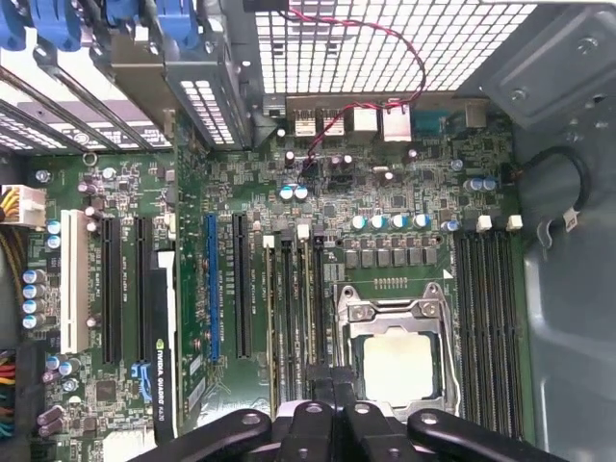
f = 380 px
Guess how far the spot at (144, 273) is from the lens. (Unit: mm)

239

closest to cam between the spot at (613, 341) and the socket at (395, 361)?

spot at (613, 341)

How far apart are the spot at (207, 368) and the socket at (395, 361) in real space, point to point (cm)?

11.4

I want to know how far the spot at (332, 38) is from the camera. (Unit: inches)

6.3

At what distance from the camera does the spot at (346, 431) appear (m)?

0.115

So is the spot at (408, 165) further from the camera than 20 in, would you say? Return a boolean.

False

